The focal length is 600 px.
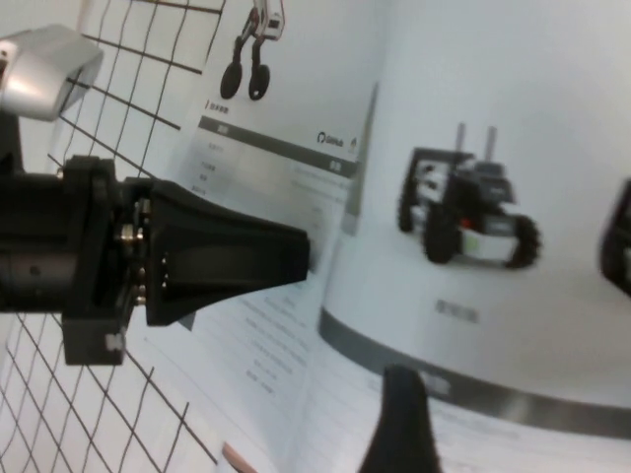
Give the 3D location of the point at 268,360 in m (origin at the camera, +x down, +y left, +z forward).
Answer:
(0.056, 0.023, 0.302)

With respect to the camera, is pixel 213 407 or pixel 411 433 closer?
pixel 411 433

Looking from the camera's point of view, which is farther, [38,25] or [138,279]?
[38,25]

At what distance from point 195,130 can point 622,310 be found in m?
0.290

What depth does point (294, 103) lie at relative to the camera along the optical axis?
313 mm

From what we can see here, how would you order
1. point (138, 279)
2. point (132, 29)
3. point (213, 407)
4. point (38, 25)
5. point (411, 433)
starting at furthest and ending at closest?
point (38, 25) > point (132, 29) > point (213, 407) > point (138, 279) > point (411, 433)

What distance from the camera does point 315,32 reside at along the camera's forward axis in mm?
311

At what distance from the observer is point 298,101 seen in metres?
0.311

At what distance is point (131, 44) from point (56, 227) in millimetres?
313

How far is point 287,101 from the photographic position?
319mm

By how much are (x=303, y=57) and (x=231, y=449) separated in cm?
21.1

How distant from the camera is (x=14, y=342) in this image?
1.904 ft

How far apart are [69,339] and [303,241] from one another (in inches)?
4.24

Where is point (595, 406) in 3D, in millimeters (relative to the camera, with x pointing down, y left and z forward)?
(47, -84, 179)

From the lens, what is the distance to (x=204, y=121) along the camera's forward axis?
1.260ft

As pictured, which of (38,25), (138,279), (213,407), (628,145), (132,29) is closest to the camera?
(628,145)

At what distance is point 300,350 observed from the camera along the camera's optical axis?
0.286 metres

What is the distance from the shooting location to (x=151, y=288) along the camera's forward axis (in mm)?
250

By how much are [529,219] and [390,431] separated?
0.441 feet

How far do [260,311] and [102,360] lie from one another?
0.351ft

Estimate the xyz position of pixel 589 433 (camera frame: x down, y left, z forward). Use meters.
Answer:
(0.055, -0.082, 0.179)

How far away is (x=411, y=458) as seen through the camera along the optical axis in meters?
0.083

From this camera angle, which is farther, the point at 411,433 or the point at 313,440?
the point at 313,440
